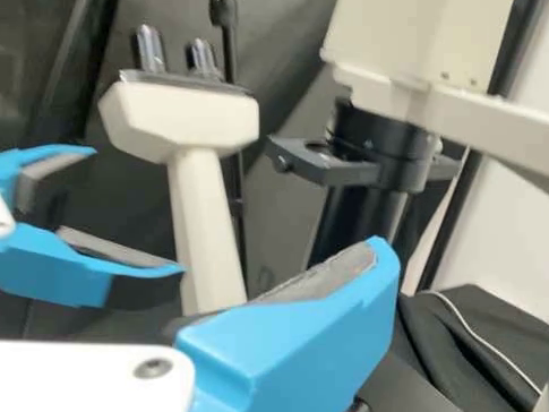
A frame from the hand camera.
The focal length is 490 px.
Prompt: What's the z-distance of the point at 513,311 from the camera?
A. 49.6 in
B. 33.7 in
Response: B

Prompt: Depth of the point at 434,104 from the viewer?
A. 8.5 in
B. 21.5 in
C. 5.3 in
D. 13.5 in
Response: A

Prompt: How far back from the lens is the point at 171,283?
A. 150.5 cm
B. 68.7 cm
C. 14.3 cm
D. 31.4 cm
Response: D

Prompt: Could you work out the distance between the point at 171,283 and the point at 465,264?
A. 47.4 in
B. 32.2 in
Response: B

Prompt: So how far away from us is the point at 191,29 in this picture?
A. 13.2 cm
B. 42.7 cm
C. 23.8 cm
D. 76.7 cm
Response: D

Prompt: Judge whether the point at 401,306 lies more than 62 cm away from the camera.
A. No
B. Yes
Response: B

